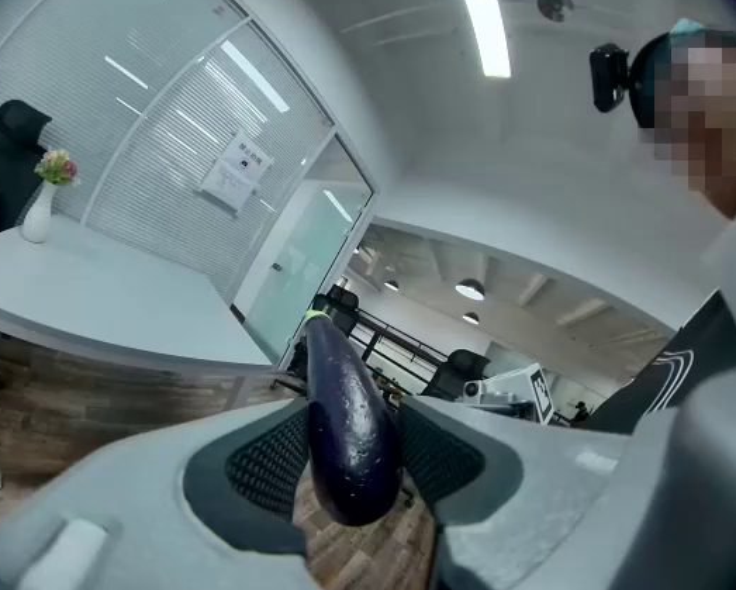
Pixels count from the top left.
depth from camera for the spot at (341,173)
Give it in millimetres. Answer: I'd say 2381 millimetres.
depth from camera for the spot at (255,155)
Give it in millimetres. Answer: I'd say 1244 millimetres.
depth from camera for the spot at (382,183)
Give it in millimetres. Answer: I'd say 2456 millimetres.
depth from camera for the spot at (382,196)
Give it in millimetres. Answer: I'd say 2565 millimetres.
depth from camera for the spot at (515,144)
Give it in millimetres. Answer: I'd say 2021 millimetres.
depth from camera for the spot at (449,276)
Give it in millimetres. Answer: I'd say 6108 millimetres.
